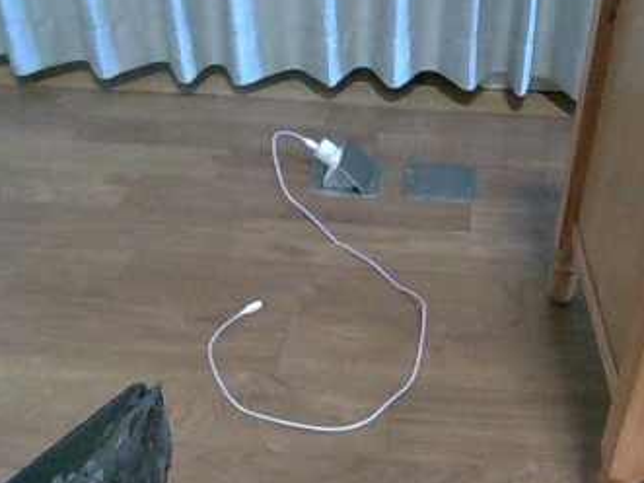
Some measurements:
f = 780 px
Along the viewing direction, how far away is the spot at pixel (x=434, y=8)? (Unit: feet)
=> 4.9 feet.
Which is farther away in this picture, the spot at pixel (x=14, y=207) or the spot at pixel (x=469, y=94)?
=> The spot at pixel (x=469, y=94).
Is distance camera to the spot at pixel (x=16, y=205) smaller than 5.3 feet? Yes or no?
=> Yes.
I'm trying to figure out if the spot at pixel (x=629, y=115) or the spot at pixel (x=345, y=53) is closer to the camera. Which?
=> The spot at pixel (x=629, y=115).
How distant is the spot at pixel (x=629, y=115) from the spot at pixel (x=434, y=8)? (Unit: feet)
=> 3.0 feet.
Distance between the spot at pixel (x=67, y=121) and the spot at pixel (x=16, y=205) please
(Unit: feet)
=> 1.0 feet.
